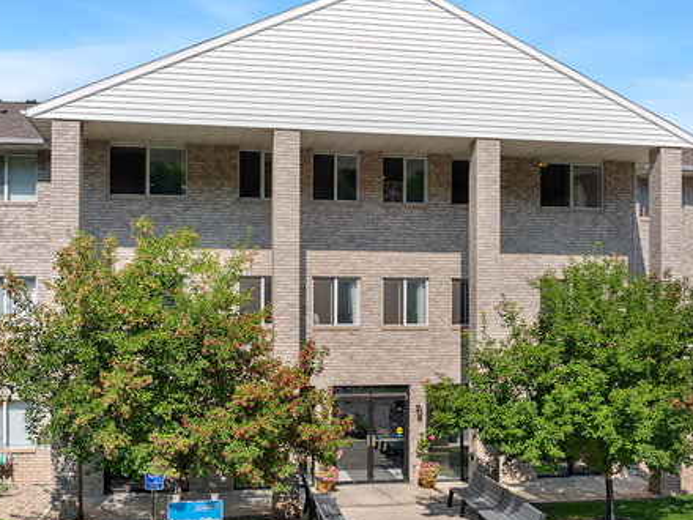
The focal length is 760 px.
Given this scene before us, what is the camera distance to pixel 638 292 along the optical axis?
16126 millimetres

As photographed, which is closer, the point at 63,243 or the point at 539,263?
the point at 63,243

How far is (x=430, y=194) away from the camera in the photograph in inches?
814

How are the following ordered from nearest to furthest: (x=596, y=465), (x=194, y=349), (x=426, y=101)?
1. (x=194, y=349)
2. (x=596, y=465)
3. (x=426, y=101)

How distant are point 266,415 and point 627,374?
24.2 feet

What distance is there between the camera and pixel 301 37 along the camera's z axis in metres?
18.2

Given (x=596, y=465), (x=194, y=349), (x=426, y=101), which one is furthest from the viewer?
(x=426, y=101)

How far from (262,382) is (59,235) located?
639 centimetres

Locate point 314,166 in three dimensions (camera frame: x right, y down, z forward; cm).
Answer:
(-85, -248, 2014)

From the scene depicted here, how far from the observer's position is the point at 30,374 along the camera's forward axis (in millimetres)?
13393

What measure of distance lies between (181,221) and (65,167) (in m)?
3.36

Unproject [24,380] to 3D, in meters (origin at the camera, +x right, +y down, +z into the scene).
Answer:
(-5.66, 2.12, 13.40)

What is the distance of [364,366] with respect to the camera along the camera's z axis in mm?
19815

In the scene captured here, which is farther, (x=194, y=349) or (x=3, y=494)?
(x=3, y=494)

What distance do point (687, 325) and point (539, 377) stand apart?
12.6ft

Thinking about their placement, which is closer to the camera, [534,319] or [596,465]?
[596,465]

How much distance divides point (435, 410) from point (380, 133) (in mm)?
6724

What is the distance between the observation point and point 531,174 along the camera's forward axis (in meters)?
21.0

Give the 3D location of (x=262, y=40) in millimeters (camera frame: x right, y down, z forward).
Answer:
(-1977, -5166, 17970)

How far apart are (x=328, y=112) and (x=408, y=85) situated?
2112 mm

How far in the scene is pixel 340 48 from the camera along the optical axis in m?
18.4

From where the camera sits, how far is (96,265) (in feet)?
44.7

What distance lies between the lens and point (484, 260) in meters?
18.8
